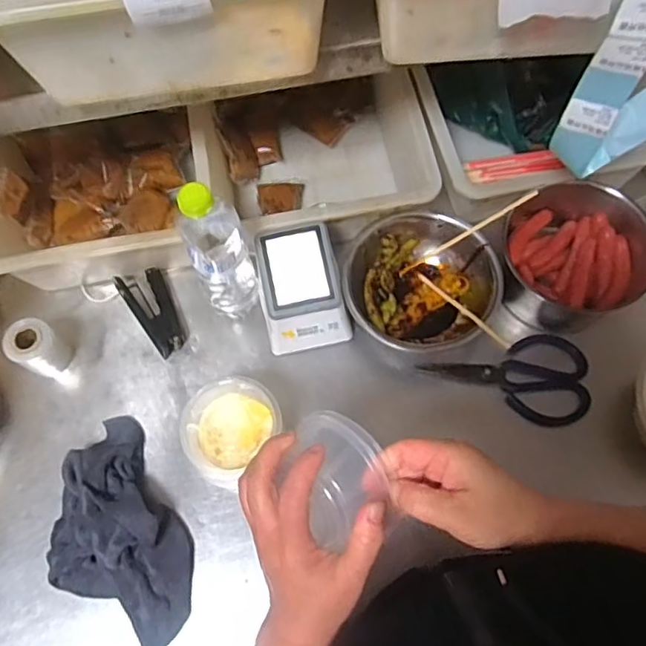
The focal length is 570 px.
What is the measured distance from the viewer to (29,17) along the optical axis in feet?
1.24

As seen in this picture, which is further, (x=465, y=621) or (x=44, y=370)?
(x=44, y=370)

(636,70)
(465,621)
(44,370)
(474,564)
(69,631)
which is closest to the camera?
(465,621)

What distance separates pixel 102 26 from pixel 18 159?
0.44m

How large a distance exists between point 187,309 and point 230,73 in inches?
13.24

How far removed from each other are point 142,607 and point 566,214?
69.2cm

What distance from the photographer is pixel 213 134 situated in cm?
74.7

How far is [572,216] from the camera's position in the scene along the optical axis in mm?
742

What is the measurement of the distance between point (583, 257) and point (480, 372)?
0.19 metres

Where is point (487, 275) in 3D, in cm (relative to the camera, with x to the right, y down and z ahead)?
(20.4, -5.8, 70.2)

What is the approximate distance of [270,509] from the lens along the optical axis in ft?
1.26

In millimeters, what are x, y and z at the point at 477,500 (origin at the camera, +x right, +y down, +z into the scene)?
(102, 116, 372)

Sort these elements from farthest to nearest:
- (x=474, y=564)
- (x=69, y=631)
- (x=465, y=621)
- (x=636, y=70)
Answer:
1. (x=69, y=631)
2. (x=636, y=70)
3. (x=474, y=564)
4. (x=465, y=621)

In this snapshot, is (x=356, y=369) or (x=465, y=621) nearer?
(x=465, y=621)

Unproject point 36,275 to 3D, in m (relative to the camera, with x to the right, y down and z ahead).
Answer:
(-0.361, -0.060, 0.711)

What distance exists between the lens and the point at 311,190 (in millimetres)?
790

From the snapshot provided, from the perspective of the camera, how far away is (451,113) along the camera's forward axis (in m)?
0.78

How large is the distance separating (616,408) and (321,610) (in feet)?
1.55

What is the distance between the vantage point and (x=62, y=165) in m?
0.71

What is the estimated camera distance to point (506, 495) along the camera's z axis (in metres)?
0.38

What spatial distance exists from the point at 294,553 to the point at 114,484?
12.23 inches

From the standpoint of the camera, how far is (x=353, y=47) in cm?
50.3

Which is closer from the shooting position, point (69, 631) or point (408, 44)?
point (408, 44)
